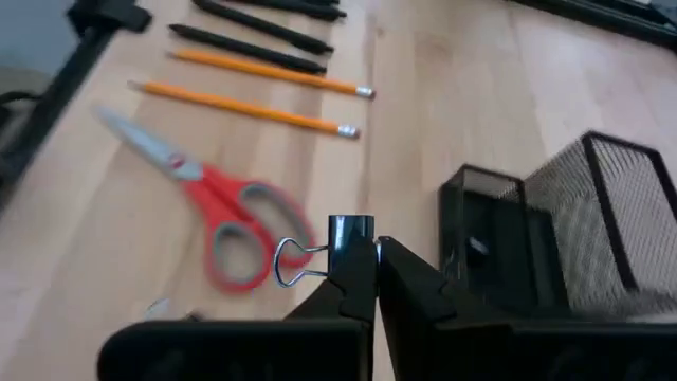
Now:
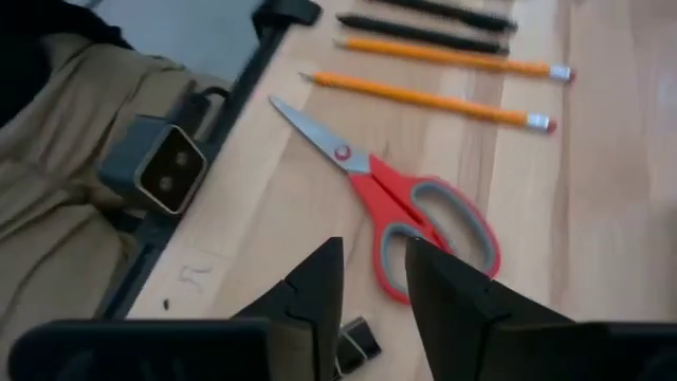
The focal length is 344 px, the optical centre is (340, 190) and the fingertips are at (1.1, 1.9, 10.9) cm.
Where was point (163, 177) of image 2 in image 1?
out of view
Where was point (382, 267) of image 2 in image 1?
[215, 263]
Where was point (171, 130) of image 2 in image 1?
out of view
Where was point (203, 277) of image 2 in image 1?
[13, 301]
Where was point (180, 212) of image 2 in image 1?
out of view
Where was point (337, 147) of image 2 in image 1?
[170, 155]
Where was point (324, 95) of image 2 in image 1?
[156, 104]
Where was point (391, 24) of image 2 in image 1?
[225, 40]
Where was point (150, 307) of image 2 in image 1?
out of view
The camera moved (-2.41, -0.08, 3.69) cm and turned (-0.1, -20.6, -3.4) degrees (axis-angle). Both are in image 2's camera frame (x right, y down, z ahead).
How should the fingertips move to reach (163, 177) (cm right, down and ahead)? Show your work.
Match in image 1: out of view, so can't triangulate
Estimated depth: about 19.2 cm
Right of the camera = (x - centre x) * depth / focal length = (163 - 340) * 19.2 / 344 = -9.9 cm
Down from the camera = (y - centre y) * depth / focal length = (177 - 190) * 19.2 / 344 = -0.7 cm
Offset = (right, down, depth) - fingertips = (-9.9, -0.7, 19.2) - (1.1, 1.9, 10.9) = (-11.0, -2.6, 8.3) cm
Between the fingers? no
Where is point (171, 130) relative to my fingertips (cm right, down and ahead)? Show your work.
Match in image 1: out of view, so can't triangulate
Estimated depth: about 19.0 cm
Right of the camera = (x - centre x) * depth / focal length = (171 - 340) * 19.0 / 344 = -9.3 cm
Down from the camera = (y - centre y) * depth / focal length = (130 - 190) * 19.0 / 344 = -3.3 cm
Offset = (right, down, depth) - fingertips = (-9.3, -3.3, 19.0) - (1.1, 1.9, 10.9) = (-10.4, -5.2, 8.1) cm
Between the fingers? no
